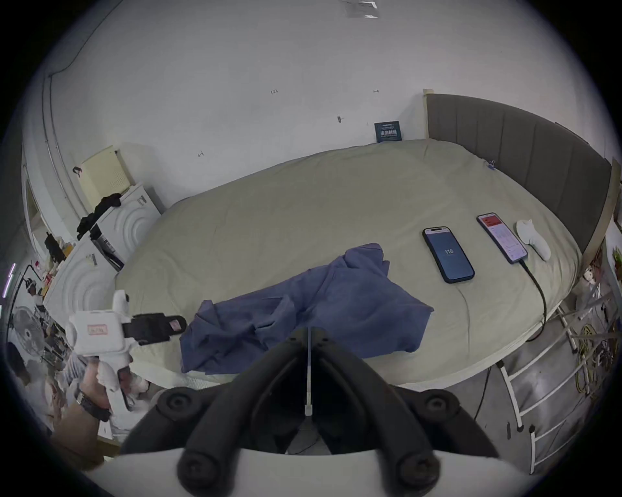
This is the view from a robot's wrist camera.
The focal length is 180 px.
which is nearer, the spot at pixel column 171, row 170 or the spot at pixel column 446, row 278 the spot at pixel column 446, row 278
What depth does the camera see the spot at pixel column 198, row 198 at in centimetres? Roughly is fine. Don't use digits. one hundred six centimetres
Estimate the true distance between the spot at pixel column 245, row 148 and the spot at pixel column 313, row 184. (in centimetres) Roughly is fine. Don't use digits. seventy-two centimetres
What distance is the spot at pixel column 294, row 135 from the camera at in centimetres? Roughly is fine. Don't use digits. one hundred one centimetres
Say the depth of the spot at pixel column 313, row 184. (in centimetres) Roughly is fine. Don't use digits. sixty-eight centimetres
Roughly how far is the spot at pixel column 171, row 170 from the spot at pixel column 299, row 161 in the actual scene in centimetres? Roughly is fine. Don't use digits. one hundred five centimetres
